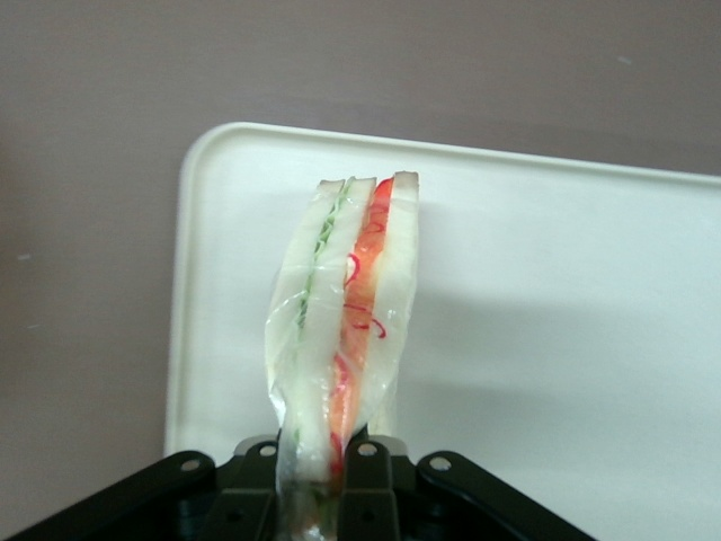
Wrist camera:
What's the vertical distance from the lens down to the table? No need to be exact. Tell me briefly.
The camera is 0.26 m above the table.
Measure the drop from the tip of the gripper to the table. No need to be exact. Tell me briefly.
The tool tip's height over the table is 0.10 m.
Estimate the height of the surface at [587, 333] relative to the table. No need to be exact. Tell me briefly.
Relative to the table, the height of the surface at [587, 333] is 0.00 m.
